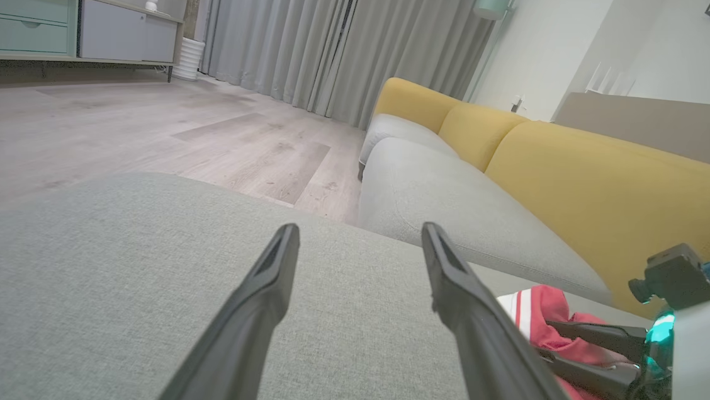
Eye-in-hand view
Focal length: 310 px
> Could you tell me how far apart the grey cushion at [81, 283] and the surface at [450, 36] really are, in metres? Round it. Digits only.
3.82
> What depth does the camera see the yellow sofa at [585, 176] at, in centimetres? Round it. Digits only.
95
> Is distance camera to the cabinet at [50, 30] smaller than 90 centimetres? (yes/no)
No
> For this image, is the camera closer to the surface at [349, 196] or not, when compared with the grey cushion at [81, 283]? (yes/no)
No
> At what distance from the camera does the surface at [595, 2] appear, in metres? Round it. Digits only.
1.67
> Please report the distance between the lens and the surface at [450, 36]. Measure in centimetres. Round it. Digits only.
334
